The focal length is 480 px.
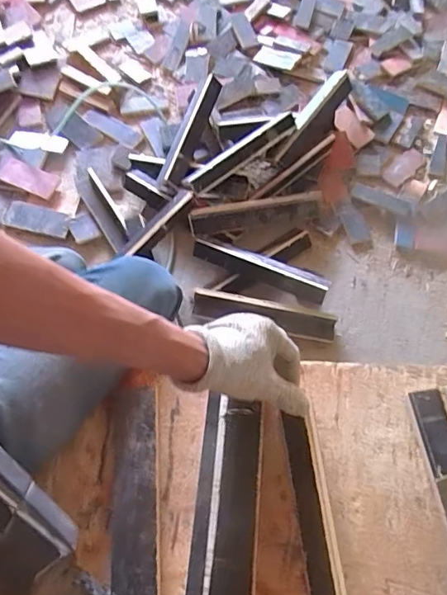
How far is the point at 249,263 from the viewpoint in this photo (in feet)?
4.413

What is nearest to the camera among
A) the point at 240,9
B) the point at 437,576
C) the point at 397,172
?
the point at 437,576

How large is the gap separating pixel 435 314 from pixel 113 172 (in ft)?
3.517

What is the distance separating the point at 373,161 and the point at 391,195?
13.2 centimetres

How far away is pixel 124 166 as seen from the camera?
1601mm

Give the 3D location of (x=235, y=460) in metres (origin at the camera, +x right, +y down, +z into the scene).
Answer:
(0.012, 0.175, 0.495)

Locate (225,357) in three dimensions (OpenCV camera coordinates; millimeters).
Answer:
(2, 58, 436)

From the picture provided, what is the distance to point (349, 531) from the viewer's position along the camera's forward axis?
48.7 centimetres

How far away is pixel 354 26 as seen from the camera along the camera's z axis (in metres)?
1.860

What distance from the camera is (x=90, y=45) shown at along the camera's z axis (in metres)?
1.888

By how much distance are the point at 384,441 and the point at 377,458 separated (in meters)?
0.022

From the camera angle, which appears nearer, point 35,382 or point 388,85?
point 35,382

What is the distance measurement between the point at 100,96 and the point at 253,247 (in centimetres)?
78.5

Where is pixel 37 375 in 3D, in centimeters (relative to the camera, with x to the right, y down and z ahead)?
(-19.3, 8.6, 49.9)

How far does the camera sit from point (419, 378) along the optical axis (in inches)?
22.34

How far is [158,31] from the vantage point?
191.9cm

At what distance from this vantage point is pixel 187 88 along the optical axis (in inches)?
69.92

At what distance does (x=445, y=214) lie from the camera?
147.9 centimetres

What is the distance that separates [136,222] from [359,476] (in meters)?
1.071

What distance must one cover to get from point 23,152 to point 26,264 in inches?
58.41

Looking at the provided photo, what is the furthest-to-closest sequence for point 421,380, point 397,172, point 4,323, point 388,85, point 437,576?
point 388,85
point 397,172
point 421,380
point 437,576
point 4,323

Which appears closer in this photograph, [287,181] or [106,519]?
[106,519]

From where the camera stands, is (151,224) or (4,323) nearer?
(4,323)
